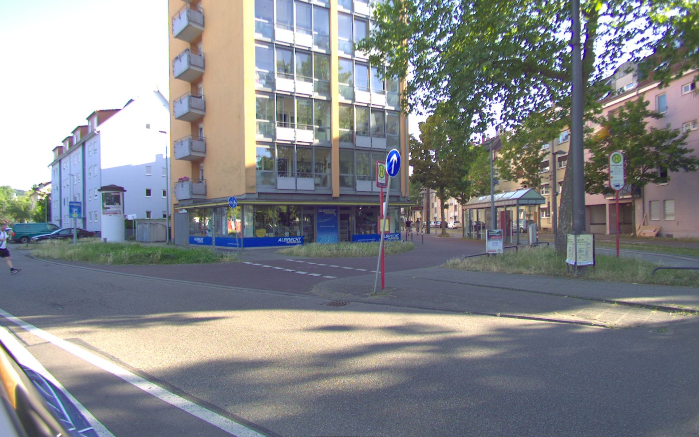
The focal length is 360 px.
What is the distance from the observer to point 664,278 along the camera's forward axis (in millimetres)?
9093

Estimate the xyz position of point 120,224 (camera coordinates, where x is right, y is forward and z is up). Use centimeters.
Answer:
(-1536, 2492, -51)

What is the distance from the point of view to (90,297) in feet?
26.9

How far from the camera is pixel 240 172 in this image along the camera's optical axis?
68.5 ft

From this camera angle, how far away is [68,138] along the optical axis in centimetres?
5596

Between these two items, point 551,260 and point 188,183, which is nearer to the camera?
point 551,260

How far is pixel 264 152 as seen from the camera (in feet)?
71.2

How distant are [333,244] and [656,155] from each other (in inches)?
992

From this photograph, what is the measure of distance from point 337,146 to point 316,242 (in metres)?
5.90

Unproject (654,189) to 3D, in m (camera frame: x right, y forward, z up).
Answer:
(25.18, 29.49, 2.19)

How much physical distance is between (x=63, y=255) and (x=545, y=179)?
1840 inches

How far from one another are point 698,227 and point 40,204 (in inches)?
3805

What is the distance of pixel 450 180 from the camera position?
30.6 m

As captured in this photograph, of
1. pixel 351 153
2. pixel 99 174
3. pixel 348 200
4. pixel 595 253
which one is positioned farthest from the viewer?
pixel 99 174

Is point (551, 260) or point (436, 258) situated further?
point (436, 258)

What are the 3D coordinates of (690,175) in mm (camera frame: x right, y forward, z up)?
(25269, 26524, 2986)

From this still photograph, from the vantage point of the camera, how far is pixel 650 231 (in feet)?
96.3

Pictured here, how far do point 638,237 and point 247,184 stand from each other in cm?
2908

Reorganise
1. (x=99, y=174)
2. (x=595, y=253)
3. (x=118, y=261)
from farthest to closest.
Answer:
(x=99, y=174) > (x=118, y=261) > (x=595, y=253)

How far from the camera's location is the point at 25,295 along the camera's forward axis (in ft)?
27.9

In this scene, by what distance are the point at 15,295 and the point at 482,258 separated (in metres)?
14.3

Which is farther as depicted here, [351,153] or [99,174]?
[99,174]

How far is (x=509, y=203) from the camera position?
2108 cm
